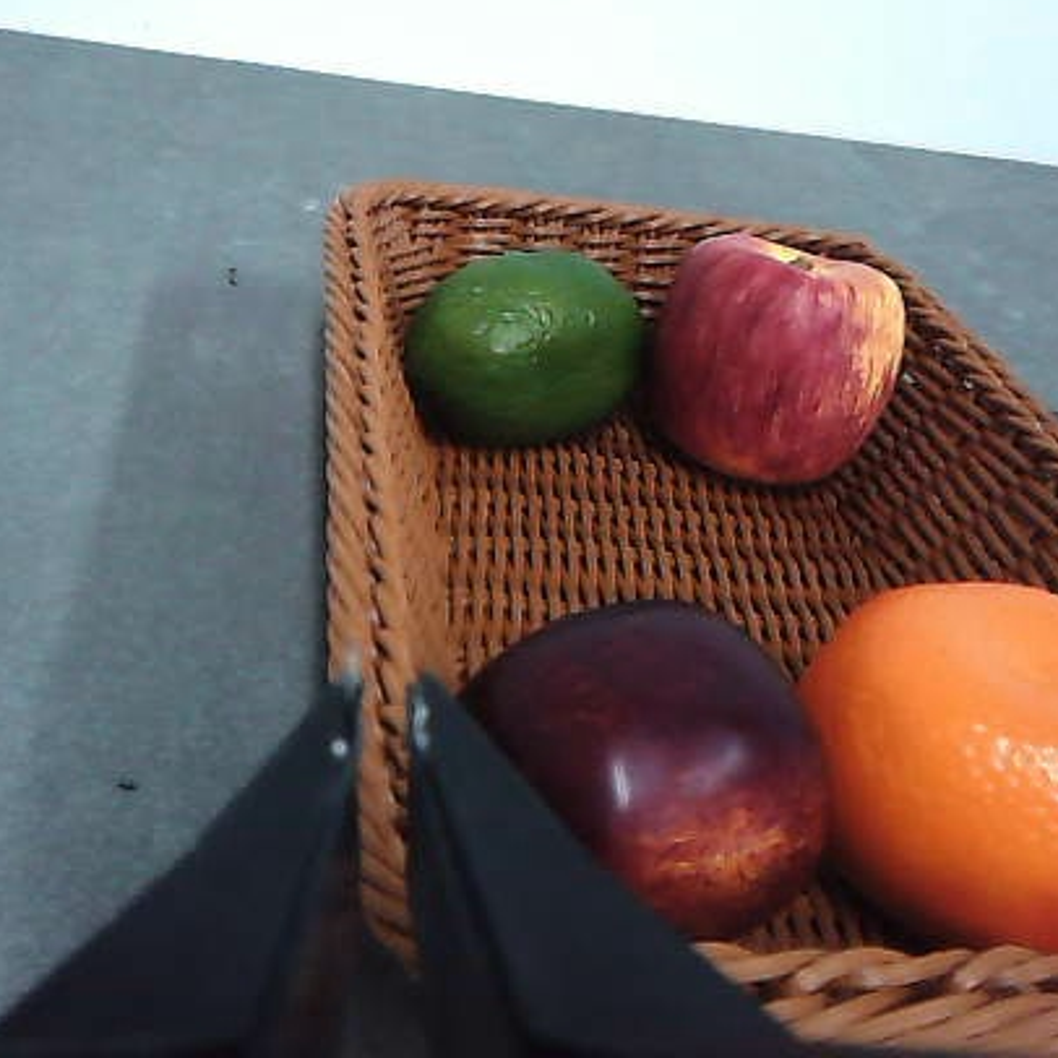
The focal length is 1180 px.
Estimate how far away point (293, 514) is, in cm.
34.3
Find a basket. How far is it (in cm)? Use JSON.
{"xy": [457, 543], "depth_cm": 32.3}
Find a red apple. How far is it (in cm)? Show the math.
Pixel: (775, 366)
Opposite edges: (658, 334), (890, 393)
Apparent span = √((890 − 658)² + (393 − 334)²) = 239 px
True span ≈ 6.7 cm
Distance = focal length × true span / apparent span = 1180 × 6.7 / 239 = 33.1 cm
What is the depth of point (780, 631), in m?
0.316
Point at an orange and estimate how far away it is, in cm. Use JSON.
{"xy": [1007, 738], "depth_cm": 20.8}
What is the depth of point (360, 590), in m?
0.220
